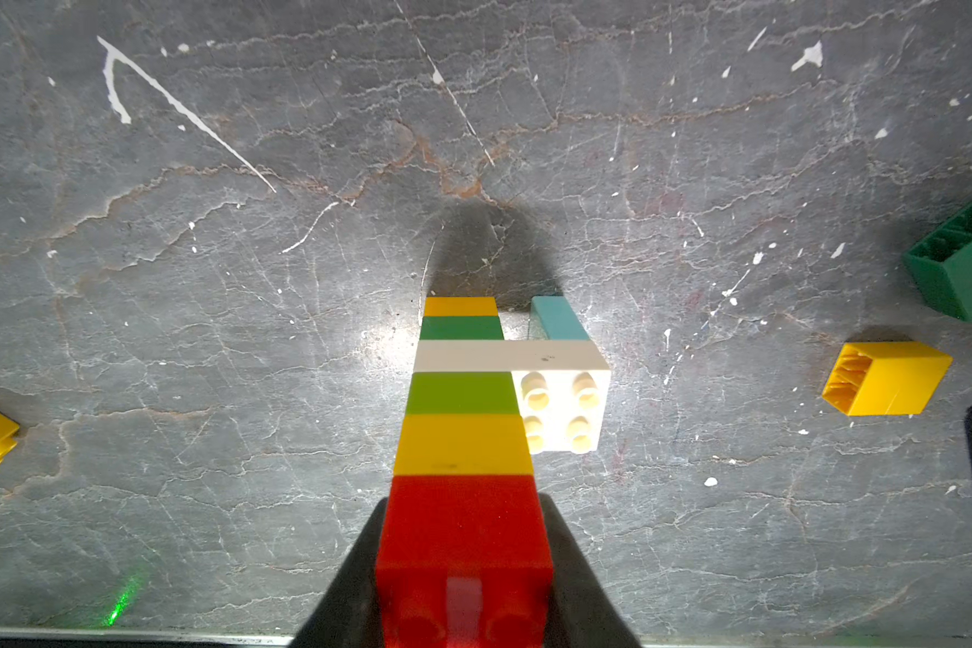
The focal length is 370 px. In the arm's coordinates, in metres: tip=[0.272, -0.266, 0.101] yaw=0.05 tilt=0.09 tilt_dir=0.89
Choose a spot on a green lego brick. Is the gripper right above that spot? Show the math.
Green lego brick: pixel (449, 392)
Going straight down, the gripper lands at: (452, 347)
Offset right in the picture ~ -0.003 m
Offset up in the picture ~ 0.024 m, ignoring height (the point only appears below the landing spot because of the viewpoint)
Picture right, in the arm's axes = (cos(yaw), sin(yaw)) = (cos(0.05), sin(0.05)) = (0.999, 0.050)
Picture up, in the arm's axes = (-sin(yaw), cos(yaw)) = (-0.050, 0.999)
Move = offset right * picture right + offset up * picture up = -0.003 * (0.999, 0.050) + 0.024 * (-0.050, 0.999) = (-0.004, 0.024) m
Target = tip + move = (0.272, -0.266) + (-0.004, 0.024) = (0.268, -0.242) m
Length of the move = sqrt((-0.004)**2 + 0.024**2) = 0.024 m
Lined up (within 0.02 m)? 0.024 >= 0.02, so no
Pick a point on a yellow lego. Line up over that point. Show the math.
Yellow lego: pixel (886, 377)
Going straight down, the gripper lands at: (452, 347)
Offset right in the picture ~ 0.209 m
Offset up in the picture ~ -0.012 m
Picture right, in the arm's axes = (cos(yaw), sin(yaw)) = (cos(0.05), sin(0.05)) = (0.999, 0.050)
Picture up, in the arm's axes = (-sin(yaw), cos(yaw)) = (-0.050, 0.999)
Move = offset right * picture right + offset up * picture up = 0.209 * (0.999, 0.050) + (-0.012) * (-0.050, 0.999) = (0.209, -0.002) m
Target = tip + move = (0.272, -0.266) + (0.209, -0.002) = (0.481, -0.268) m
Length of the move = sqrt(0.209**2 + (-0.002)**2) = 0.209 m
Lined up before the move (within 0.02 m)? 0.209 >= 0.02, so no
